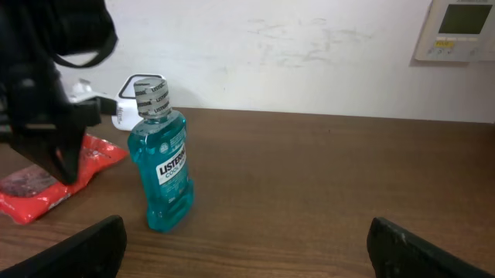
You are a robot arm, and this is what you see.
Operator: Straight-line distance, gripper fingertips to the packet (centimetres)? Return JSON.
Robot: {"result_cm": 34.0}
